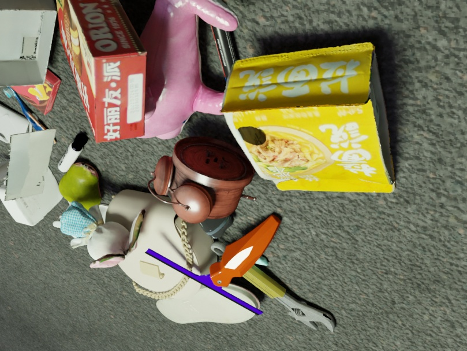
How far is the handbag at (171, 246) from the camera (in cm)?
99.2
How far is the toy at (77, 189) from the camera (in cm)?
102.5
